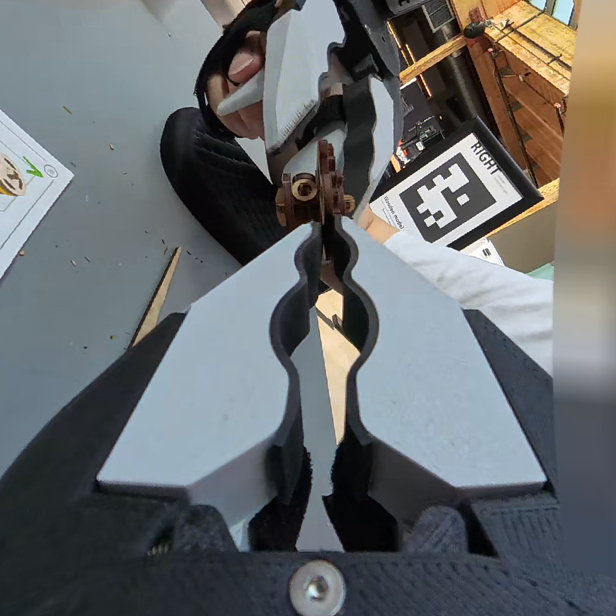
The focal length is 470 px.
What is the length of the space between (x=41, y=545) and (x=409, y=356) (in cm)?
6.0

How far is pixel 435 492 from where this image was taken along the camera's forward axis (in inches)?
2.61

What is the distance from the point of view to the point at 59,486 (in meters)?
0.069

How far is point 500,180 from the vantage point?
0.841 meters

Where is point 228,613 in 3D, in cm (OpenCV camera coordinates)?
(-0.8, 3.1, 5.2)

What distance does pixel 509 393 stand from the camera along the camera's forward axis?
77 mm

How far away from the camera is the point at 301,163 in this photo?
236 millimetres

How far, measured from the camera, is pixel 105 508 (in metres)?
0.066

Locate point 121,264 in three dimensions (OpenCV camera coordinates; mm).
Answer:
(-89, -23, 229)

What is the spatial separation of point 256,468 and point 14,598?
0.031 metres

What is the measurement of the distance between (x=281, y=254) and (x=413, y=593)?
0.254 feet

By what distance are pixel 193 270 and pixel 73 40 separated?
0.159m

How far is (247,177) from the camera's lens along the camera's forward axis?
0.385m

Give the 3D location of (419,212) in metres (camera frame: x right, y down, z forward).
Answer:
(0.231, -0.202, 0.925)

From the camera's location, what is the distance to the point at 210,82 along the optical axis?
250mm

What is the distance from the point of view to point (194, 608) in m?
0.053

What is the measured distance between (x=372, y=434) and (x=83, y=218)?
196 millimetres

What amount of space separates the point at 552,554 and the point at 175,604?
0.144ft
